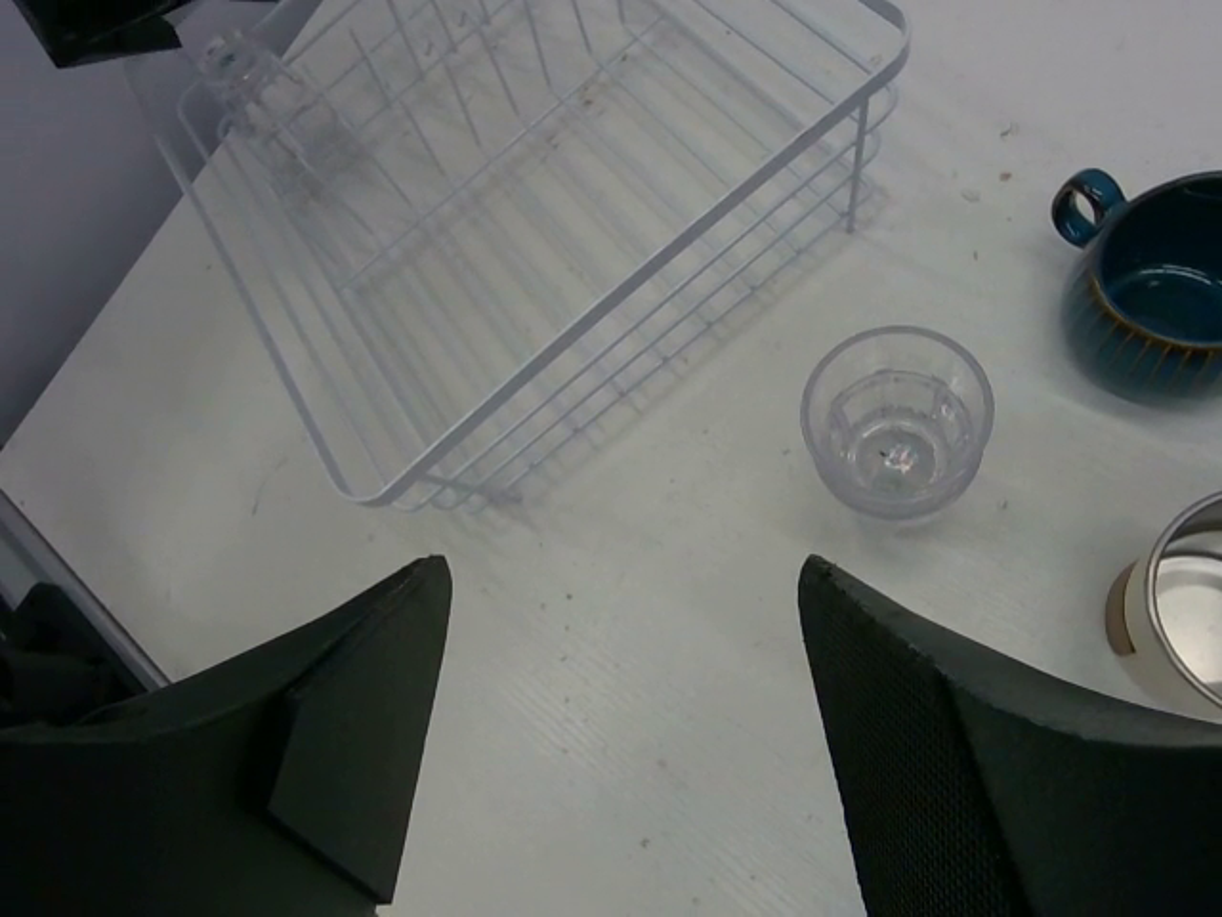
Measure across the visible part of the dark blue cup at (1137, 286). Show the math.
True size: about 7.9 cm
Endpoints: (1137, 199), (1137, 396)
Apparent size = 396 - 199 = 197 px
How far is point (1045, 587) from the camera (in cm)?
32.2
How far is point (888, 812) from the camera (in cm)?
9.7
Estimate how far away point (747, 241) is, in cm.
42.1
